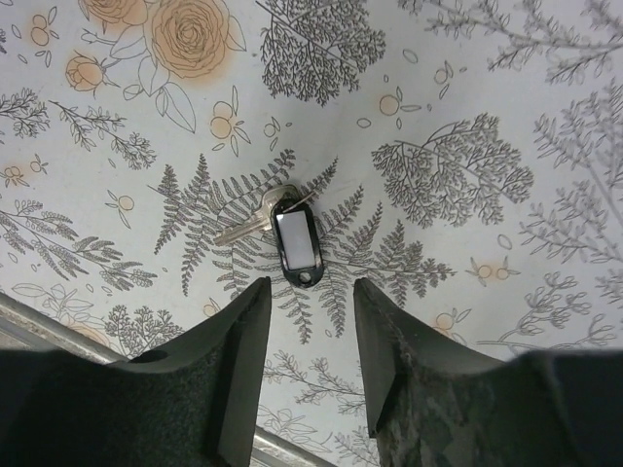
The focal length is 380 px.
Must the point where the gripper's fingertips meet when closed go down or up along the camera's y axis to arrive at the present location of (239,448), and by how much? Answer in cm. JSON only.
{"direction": "down", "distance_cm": 3.2}

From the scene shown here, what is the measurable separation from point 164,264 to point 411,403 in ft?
0.574

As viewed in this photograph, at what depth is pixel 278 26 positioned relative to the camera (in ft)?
0.563

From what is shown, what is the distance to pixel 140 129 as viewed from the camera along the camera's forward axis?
190 mm

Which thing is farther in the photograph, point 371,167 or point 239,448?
point 371,167

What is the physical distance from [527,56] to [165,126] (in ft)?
0.559

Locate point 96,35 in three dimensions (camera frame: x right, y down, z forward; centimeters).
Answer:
(-10.4, -9.7, 18.0)

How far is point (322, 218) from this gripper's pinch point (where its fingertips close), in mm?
53

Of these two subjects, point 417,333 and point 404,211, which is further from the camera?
point 404,211

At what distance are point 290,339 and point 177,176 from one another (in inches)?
4.20

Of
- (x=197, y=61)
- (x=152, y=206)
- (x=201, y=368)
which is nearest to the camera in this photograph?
(x=201, y=368)

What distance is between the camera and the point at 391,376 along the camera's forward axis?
8.0 centimetres

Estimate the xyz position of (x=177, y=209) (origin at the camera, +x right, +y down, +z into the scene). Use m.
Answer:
(-0.072, -0.015, 0.200)

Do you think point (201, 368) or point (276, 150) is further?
point (276, 150)

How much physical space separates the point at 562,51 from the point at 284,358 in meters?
0.202

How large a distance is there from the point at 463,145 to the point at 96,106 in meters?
0.181

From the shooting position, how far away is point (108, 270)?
0.702ft

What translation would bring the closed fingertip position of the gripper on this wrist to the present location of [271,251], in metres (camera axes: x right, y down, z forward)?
(-0.022, -0.011, 0.051)

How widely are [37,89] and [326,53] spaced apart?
0.481ft

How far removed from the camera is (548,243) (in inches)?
7.32

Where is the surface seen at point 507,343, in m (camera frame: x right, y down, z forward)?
(0.103, 0.057, 0.202)

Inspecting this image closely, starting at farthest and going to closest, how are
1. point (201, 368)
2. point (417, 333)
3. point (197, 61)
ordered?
point (197, 61) → point (417, 333) → point (201, 368)

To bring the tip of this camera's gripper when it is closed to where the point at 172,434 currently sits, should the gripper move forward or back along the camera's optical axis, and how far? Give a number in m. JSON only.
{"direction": "back", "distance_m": 0.092}

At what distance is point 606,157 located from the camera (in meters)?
0.173

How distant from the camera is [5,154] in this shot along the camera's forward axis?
201mm

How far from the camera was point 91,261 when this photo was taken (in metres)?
0.213

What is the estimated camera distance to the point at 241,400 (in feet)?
0.305
